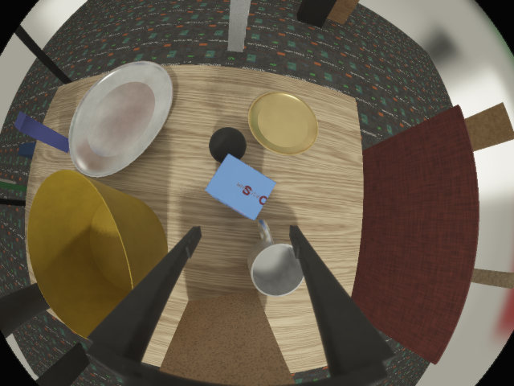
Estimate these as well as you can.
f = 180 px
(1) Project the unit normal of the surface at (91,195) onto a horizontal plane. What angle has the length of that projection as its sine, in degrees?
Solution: About 85 deg.
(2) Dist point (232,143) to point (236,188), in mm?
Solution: About 85 millimeters.
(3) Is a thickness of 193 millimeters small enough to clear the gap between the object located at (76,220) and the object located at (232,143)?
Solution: No.
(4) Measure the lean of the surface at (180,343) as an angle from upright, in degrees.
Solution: About 0 deg.
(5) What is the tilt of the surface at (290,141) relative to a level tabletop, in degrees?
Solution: About 0 deg.
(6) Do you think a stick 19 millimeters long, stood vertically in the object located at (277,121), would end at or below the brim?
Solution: No.
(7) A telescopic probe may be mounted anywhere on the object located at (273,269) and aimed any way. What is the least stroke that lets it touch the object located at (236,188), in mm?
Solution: About 15 millimeters.
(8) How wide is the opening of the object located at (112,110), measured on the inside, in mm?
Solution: About 255 millimeters.
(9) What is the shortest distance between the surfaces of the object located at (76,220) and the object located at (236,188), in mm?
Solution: About 88 millimeters.
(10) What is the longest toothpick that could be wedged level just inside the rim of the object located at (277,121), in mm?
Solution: About 128 millimeters.
